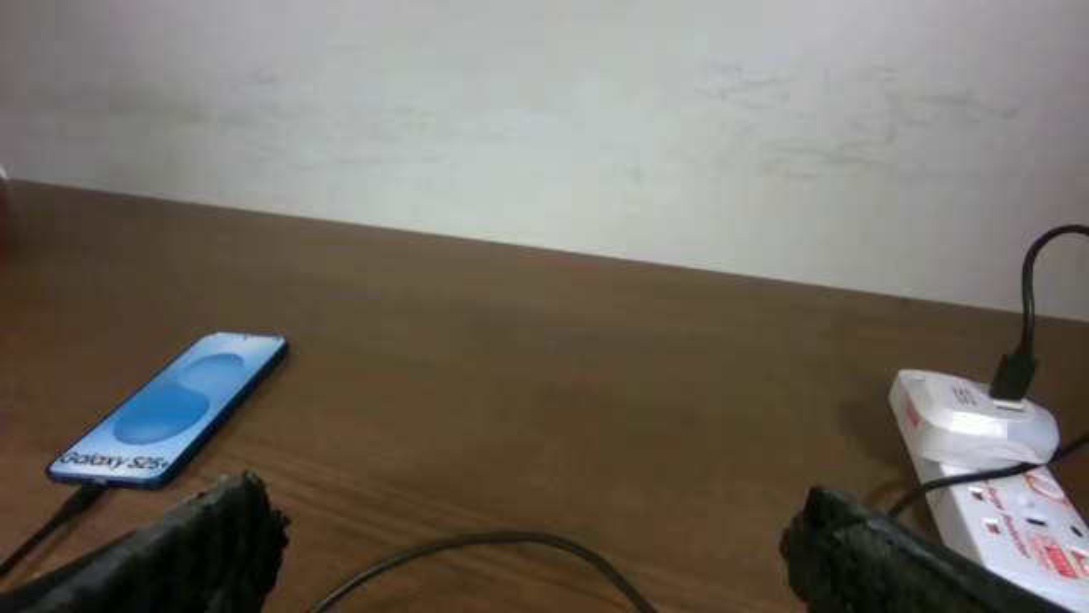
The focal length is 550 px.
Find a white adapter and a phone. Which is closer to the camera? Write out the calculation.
White adapter: at (1008, 520), depth ≈ 28.1 cm
Phone: at (142, 443), depth ≈ 34.1 cm
Compare the depths: 28.1 < 34.1
Answer: white adapter
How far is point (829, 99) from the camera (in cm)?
50.6
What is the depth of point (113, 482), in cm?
31.9
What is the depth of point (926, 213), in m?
0.525
